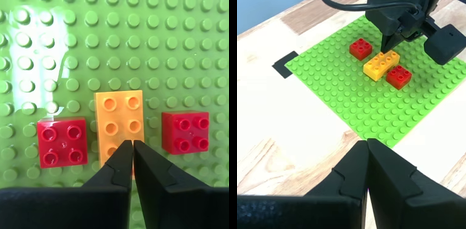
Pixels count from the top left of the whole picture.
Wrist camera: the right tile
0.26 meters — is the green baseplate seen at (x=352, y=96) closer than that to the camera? no
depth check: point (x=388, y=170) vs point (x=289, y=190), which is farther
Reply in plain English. From the camera's viewpoint, the farther of point (x=388, y=170) and point (x=289, y=190) is point (x=289, y=190).
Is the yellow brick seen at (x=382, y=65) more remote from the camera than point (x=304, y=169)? yes
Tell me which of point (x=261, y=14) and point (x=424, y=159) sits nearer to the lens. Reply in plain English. Point (x=261, y=14) and point (x=424, y=159) differ in depth, and the closer of them is point (x=424, y=159).
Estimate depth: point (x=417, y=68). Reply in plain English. The depth of point (x=417, y=68) is 0.453 meters.
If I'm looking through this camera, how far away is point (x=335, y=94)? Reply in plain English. Along the camera's viewing axis, point (x=335, y=94) is 0.420 meters out.
